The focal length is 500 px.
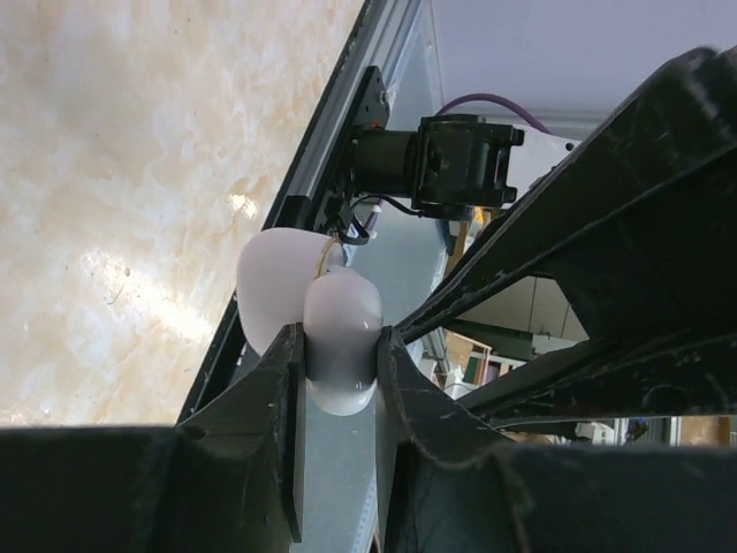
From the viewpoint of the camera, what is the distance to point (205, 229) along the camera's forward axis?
306 mm

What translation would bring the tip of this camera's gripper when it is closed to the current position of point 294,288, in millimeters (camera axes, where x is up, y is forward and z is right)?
(16, -8, -13)

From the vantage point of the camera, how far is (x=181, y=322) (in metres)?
0.298

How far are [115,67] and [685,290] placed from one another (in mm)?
243

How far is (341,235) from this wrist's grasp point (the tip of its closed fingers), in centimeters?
33.0

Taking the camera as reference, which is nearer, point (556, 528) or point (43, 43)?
point (556, 528)

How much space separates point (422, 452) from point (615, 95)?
0.781m

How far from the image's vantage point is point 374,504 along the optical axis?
0.793 m

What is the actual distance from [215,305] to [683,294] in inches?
10.53

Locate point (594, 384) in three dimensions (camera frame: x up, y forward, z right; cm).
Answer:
(-2.8, 13.5, 6.0)

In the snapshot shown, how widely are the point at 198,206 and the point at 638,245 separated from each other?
9.40 inches

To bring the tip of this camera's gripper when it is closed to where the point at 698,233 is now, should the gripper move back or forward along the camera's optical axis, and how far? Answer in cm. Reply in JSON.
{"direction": "back", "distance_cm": 2.4}

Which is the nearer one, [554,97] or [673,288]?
[673,288]

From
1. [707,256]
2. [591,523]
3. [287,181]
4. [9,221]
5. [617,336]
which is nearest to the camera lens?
[591,523]

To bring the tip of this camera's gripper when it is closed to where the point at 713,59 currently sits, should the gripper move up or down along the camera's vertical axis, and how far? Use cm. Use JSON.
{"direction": "up", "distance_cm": 6.4}

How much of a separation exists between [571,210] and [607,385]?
0.153 feet

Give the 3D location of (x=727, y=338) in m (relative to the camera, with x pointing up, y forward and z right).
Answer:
(-0.014, 0.114, 0.079)

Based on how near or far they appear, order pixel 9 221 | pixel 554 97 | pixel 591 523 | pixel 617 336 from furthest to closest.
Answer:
pixel 554 97
pixel 9 221
pixel 617 336
pixel 591 523

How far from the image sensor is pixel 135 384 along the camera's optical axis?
269 mm

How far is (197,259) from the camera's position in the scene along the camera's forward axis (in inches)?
11.92

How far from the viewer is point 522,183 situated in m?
0.413

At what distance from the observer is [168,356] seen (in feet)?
0.957

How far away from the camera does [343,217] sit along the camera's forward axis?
46.7 cm

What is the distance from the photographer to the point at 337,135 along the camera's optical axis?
450mm

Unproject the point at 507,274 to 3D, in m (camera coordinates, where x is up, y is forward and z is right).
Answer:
(0.000, 0.143, 0.039)

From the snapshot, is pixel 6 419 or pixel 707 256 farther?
pixel 6 419

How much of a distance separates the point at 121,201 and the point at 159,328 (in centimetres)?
7.9
